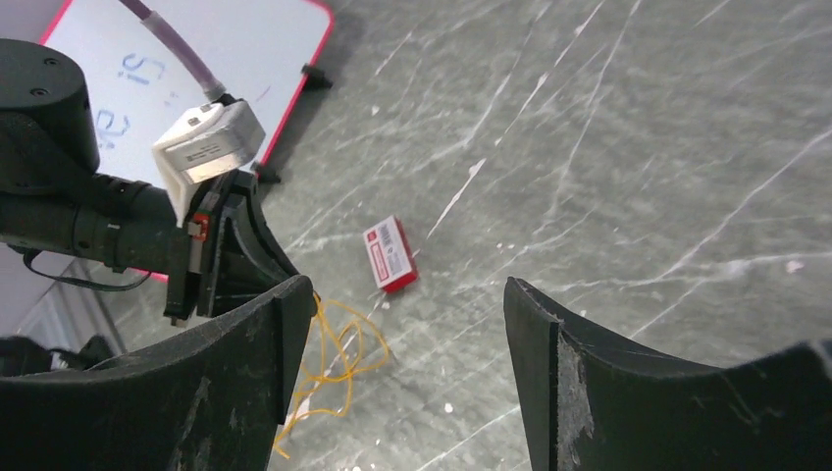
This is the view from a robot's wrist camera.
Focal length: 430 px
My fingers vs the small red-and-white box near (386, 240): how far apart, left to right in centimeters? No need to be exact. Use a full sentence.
Centering the tool tip on the small red-and-white box near (386, 240) calls for a sideways translation of 3cm left.
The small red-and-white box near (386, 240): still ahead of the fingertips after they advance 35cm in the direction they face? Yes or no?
no
